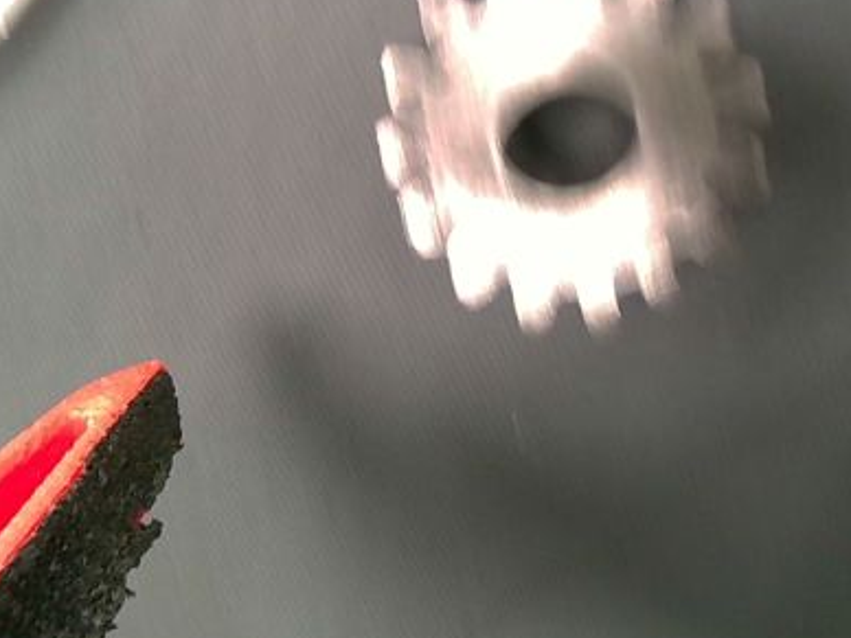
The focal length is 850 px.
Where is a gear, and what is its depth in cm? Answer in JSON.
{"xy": [556, 36], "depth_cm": 10.0}
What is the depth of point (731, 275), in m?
0.119
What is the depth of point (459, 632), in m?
0.139
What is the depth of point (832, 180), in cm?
11.4
